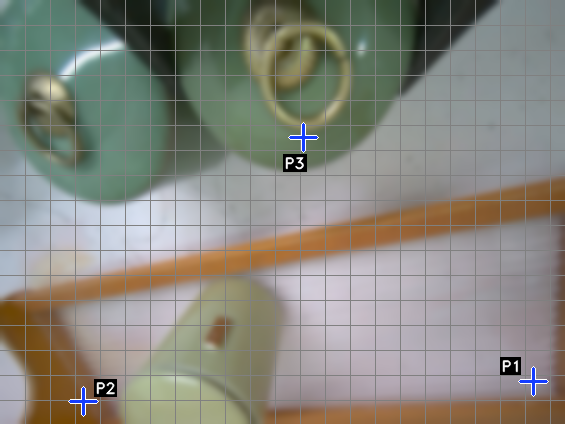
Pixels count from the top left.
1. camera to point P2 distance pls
10.9 inches
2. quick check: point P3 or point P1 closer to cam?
point P3
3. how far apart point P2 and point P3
15.0 inches
